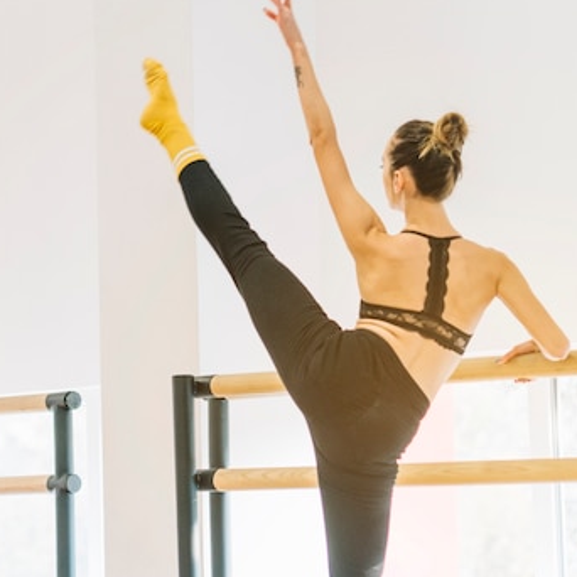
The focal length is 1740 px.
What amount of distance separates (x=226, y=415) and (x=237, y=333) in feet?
1.70

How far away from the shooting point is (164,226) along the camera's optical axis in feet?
16.2

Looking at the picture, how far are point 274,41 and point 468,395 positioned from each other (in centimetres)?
121

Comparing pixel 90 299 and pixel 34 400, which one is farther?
pixel 90 299

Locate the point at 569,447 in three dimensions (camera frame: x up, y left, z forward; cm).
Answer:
(-46, -80, 496)

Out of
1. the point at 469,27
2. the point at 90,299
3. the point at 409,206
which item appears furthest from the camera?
the point at 90,299

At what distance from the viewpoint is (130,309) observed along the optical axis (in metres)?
5.01

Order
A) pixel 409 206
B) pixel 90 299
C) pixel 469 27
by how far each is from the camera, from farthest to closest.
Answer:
1. pixel 90 299
2. pixel 469 27
3. pixel 409 206

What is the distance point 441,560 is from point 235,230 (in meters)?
1.88

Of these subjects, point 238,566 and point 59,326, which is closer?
point 238,566

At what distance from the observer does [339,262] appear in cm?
515

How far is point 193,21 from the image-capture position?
489 cm

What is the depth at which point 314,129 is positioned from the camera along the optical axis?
11.9ft

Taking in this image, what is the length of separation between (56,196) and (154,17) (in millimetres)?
1281

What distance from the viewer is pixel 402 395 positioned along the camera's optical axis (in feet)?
11.6

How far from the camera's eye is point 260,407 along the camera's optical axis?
5.04m

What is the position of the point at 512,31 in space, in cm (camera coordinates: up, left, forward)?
(70, -61, 475)

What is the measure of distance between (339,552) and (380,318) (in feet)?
1.61

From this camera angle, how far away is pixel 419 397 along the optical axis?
356 cm

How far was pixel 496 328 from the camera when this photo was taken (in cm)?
478

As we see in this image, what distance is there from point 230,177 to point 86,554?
169 cm

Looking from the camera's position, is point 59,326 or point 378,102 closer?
point 378,102

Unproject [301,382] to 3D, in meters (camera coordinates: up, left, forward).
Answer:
(-0.19, -0.03, 3.57)
